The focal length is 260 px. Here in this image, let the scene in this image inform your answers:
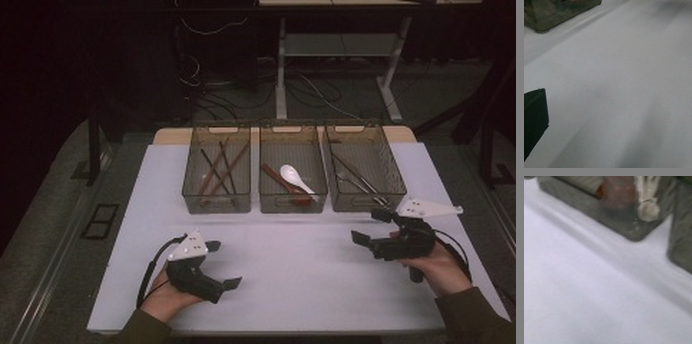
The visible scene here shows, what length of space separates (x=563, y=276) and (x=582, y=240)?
4.3cm

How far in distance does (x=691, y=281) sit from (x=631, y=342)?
0.066 meters

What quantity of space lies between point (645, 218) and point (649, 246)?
0.025 metres

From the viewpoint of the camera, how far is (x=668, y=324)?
0.185m

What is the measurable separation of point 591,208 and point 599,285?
0.259ft

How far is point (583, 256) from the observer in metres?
0.229

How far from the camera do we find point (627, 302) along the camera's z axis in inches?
7.78

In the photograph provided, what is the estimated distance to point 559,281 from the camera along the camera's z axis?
214 millimetres

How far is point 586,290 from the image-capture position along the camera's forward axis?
20.6 centimetres

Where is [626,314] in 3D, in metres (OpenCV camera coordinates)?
(0.012, 0.038, 0.191)

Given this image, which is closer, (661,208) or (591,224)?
(661,208)

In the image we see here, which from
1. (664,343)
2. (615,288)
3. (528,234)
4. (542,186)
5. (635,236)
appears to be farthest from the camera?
(542,186)

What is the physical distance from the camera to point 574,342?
0.592 feet

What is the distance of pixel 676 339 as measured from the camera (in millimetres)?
178

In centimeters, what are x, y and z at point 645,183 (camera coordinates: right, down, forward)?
(2.7, -5.6, 19.1)

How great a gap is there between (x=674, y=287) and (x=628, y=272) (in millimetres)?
36

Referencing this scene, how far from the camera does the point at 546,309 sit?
0.197 metres

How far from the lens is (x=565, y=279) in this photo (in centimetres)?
21.4

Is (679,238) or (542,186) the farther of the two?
(542,186)

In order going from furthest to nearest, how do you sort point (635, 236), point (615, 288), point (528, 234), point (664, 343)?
point (528, 234)
point (635, 236)
point (615, 288)
point (664, 343)

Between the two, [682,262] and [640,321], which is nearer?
[640,321]

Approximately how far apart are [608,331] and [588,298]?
30 millimetres

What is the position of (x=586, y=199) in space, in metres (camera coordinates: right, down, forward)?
(-0.021, -0.057, 0.244)
